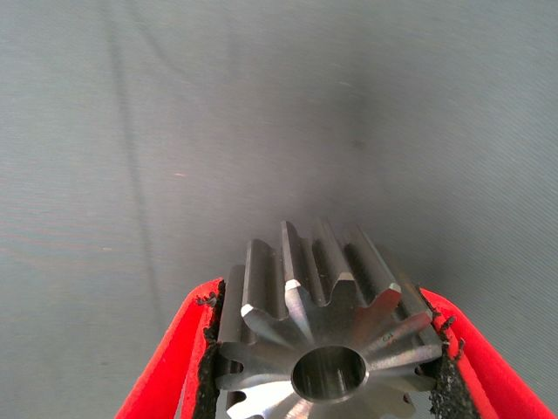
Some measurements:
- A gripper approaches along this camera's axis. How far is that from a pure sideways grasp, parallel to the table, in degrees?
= 74
